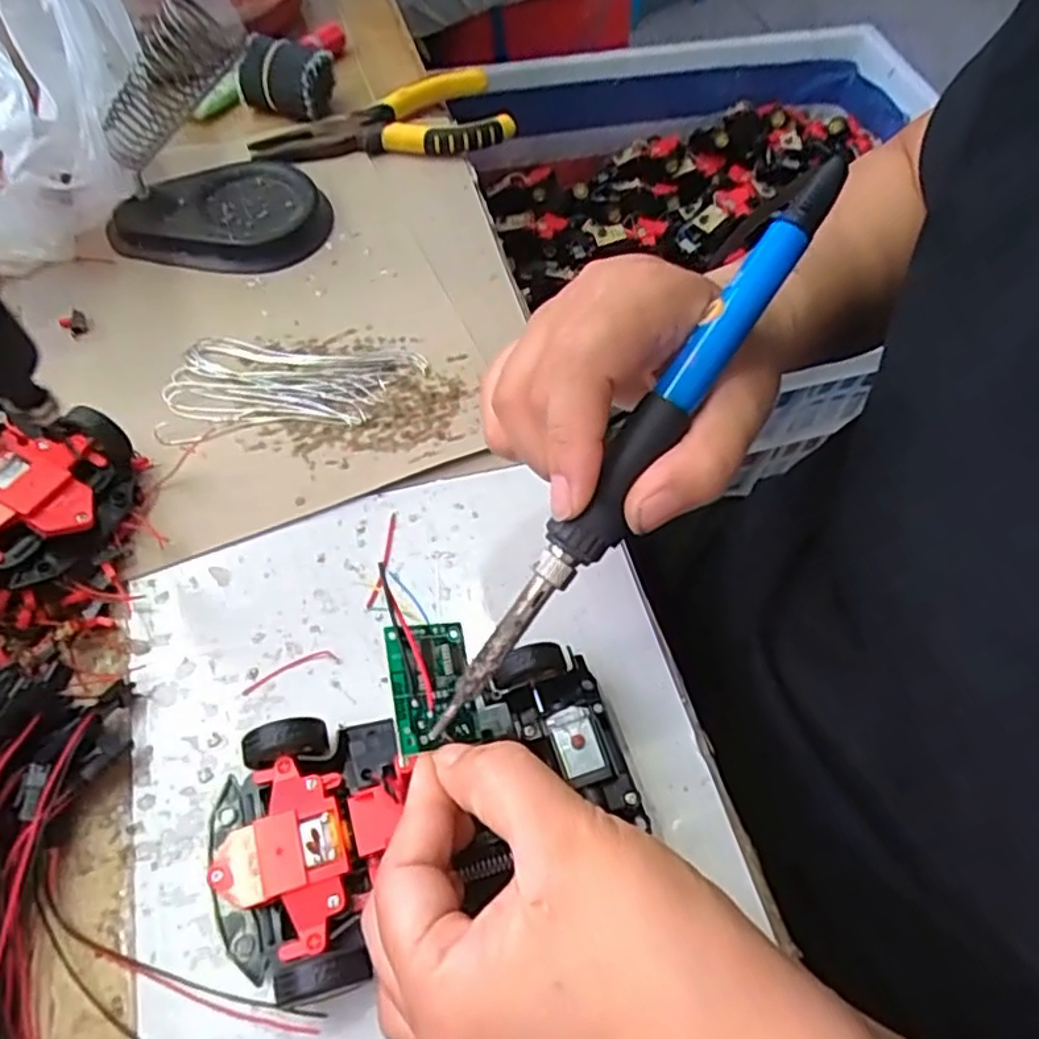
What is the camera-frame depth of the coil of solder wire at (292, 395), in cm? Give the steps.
Opposite edges: (160, 395), (427, 366)
True size across the line of sight ≈ 13.3 cm
Size in pixels = √((427 - 160)² + (395 - 366)²) = 269 px
Focal length ≈ 760 px
Depth = focal length · true size / size in pixels = 760 · 13.3 / 269 = 37.6 cm
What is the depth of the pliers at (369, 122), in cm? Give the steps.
Opposite edges: (254, 156), (488, 78)
True size across the line of sight ≈ 15.0 cm
Size in pixels = √((488 - 254)² + (156 - 78)²) = 247 px
Depth = focal length · true size / size in pixels = 760 · 15.0 / 247 = 46.2 cm
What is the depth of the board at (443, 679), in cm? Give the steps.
Opposite edges: (391, 624), (413, 756)
True size across the line of sight ≈ 4.2 cm
Size in pixels = √((413 - 391)² + (756 - 624)²) = 134 px
Depth = focal length · true size / size in pixels = 760 · 4.2 / 134 = 23.8 cm
